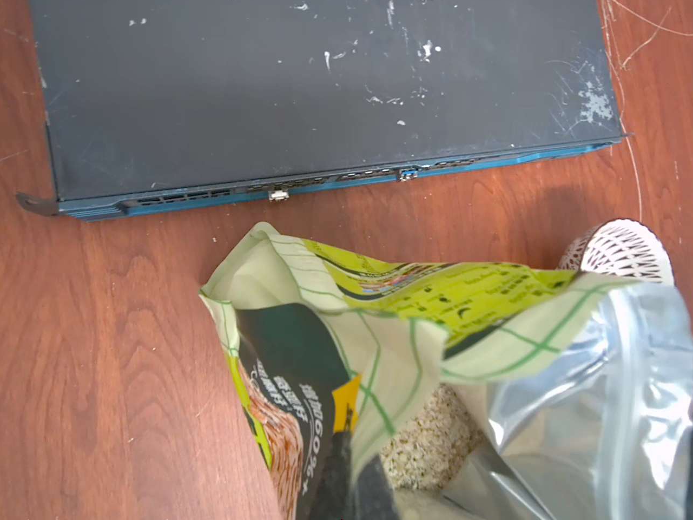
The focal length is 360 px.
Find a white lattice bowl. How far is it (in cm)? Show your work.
Location: (616, 249)
Endpoints: (574, 241), (667, 255)
Size in pixels = sqrt((667 - 574)^2 + (255 - 241)^2) = 94 px
Real size: about 8.6 cm
Depth = focal length * real size / size in pixels = 360 * 8.6 / 94 = 32.9 cm
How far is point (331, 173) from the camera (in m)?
0.246
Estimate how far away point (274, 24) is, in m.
0.241
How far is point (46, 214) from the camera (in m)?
0.224
